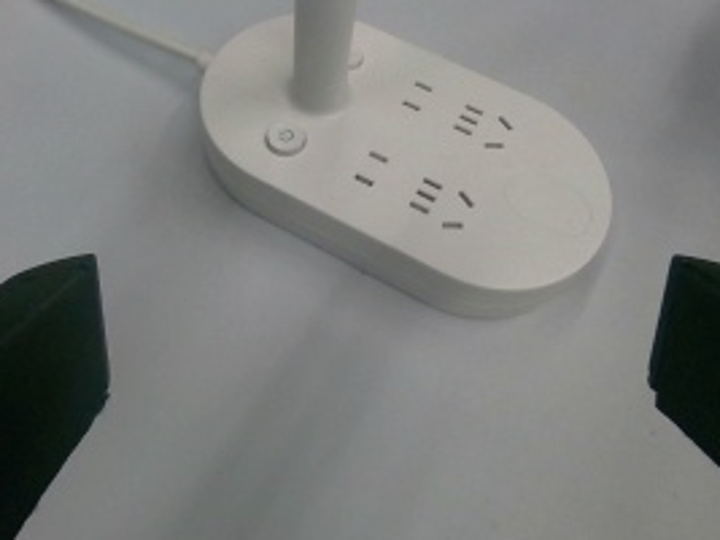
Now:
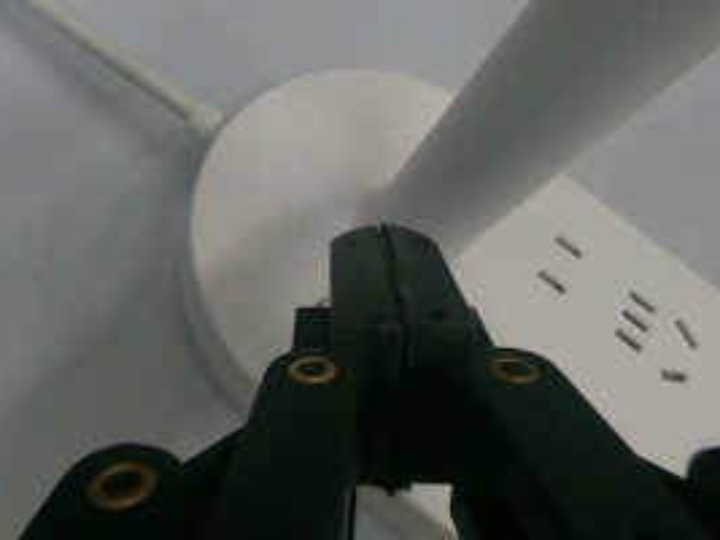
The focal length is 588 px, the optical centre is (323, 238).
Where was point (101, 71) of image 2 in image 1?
[150, 53]
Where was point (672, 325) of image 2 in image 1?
[495, 119]
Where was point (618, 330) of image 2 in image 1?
[455, 125]
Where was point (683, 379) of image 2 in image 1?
[501, 146]
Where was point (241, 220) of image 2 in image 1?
[224, 99]
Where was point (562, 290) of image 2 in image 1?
[418, 109]
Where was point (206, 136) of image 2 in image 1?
[203, 68]
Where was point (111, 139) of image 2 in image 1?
[160, 86]
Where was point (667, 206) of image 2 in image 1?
[535, 68]
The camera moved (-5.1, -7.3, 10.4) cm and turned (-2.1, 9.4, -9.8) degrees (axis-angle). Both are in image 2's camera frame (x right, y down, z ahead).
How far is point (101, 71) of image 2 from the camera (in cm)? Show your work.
Match in image 1: (150, 53)
Lens distortion: small
With the camera's turn undone = (150, 53) rotated by (2.1, -9.4, 9.8) degrees = (76, -21)
Shift in y = -21 - 71 = -92 px
Pixels from centre = -21 - 238 = -259 px
Depth = (focal length * move down - pixels from centre * move ahead) / shift = (588 * (-7.3) - (-259) * 10.4) / (-92) = (-4292.4 - (-2693.6)) / (-92) = -1598.8 / (-92) = 17.4 cm
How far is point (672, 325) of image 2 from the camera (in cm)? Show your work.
Match in image 1: (495, 119)
Lens distortion: small
With the camera's turn undone = (495, 119) rotated by (2.1, -9.4, 9.8) degrees = (414, 123)
Shift in x = 414 - 672 = -258 px
Pixels from centre = 414 - 323 = 91 px
Depth = (focal length * move right - pixels from centre * move ahead) / shift = (588 * (-5.1) - 91 * 10.4) / (-258) = (-2998.8 - 946.4) / (-258) = -3945.2 / (-258) = 15.3 cm
